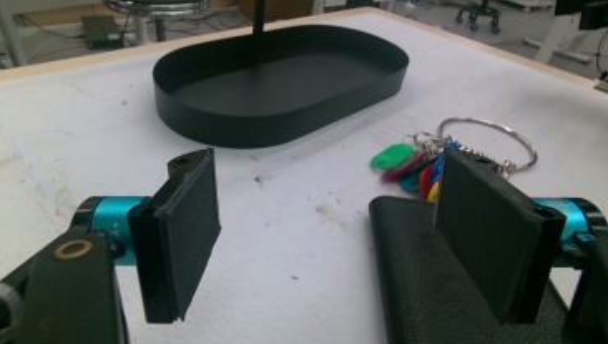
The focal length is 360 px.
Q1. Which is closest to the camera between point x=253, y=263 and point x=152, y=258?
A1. Point x=152, y=258.

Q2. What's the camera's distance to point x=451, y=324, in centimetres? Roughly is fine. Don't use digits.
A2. Eighteen centimetres.

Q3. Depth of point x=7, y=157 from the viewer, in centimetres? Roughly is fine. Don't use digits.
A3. Twenty-four centimetres.

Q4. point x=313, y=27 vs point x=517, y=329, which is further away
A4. Point x=313, y=27.

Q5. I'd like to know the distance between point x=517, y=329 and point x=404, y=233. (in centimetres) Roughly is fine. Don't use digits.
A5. Seven centimetres.

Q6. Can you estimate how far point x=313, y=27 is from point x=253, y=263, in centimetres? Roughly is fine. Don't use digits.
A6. Thirty-five centimetres.

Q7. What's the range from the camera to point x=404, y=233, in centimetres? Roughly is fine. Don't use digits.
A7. Twenty-two centimetres.

